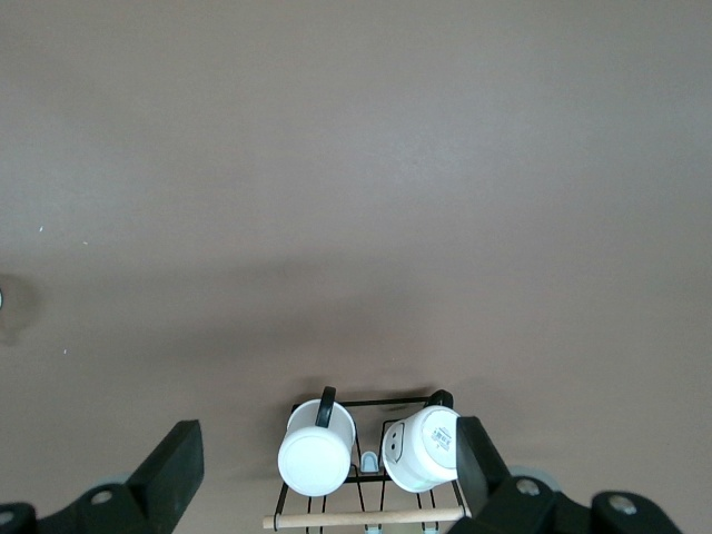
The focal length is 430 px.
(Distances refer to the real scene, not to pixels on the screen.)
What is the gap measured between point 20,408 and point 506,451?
744mm

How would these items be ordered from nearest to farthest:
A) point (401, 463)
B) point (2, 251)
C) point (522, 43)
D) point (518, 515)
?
point (518, 515) < point (401, 463) < point (522, 43) < point (2, 251)

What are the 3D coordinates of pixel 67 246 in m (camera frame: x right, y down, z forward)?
(-0.422, -0.032, 0.618)

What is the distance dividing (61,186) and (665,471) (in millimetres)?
996

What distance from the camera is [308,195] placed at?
1.984 ft

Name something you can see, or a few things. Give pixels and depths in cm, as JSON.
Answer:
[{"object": "rack", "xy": [367, 517], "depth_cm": 48.9}]

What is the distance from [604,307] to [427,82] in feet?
1.342

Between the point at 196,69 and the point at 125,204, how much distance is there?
0.698ft

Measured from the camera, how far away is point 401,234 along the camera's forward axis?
0.612 m

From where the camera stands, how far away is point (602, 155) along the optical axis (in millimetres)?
592

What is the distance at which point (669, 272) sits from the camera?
24.23 inches

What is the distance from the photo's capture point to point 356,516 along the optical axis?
0.491m

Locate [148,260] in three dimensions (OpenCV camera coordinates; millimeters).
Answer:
(-304, -11, 620)

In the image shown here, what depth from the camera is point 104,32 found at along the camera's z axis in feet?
1.879

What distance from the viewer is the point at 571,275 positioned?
61.8 centimetres

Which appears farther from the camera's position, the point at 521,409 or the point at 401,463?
the point at 521,409

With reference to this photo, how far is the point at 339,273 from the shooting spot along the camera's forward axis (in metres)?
0.620

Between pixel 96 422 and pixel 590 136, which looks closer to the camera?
pixel 590 136
